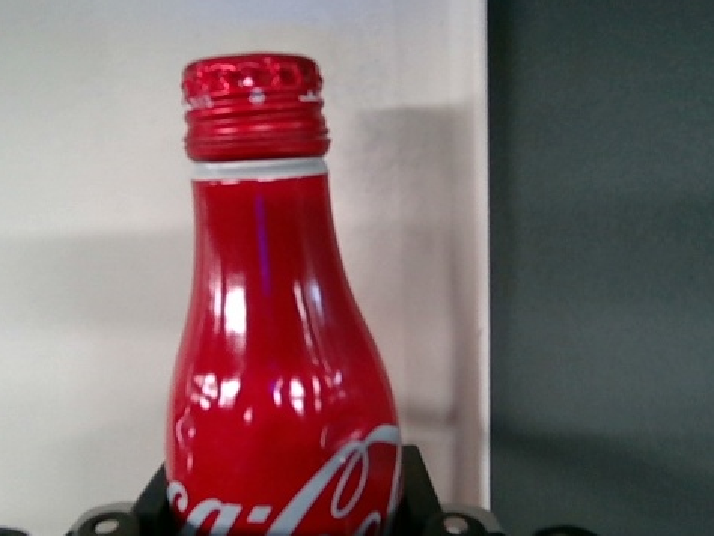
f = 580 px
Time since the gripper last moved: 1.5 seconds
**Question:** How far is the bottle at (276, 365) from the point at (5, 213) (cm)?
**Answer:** Measured in 3D, the distance from the bottle at (276, 365) to the point at (5, 213) is 15.5 cm.

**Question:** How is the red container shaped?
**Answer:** Narrow neck widening into rounded shoulders

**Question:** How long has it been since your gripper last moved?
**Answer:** 1.5 seconds

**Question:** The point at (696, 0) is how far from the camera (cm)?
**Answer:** From the viewpoint of this photo, the point at (696, 0) is 15.9 cm away.

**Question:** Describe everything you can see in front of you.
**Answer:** A shiny red bottle with a red screw cap and white script lettering stands upright in front of a pale wall. To the right, the background changes to a dark grey-green surface. Black parts with round metal fittings show along the bottom edge, partly behind the bottle.

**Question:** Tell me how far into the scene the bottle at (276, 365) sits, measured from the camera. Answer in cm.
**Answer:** The depth of the bottle at (276, 365) is 9.8 cm.

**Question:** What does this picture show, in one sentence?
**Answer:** It shows the upper part of a glossy red bottle with white script lettering, set against a pale wall with a dark surface to the right.

